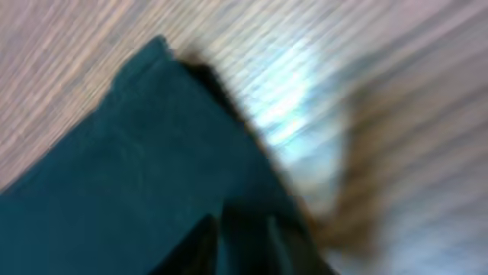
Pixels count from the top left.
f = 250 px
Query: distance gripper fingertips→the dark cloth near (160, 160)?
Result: 48 millimeters
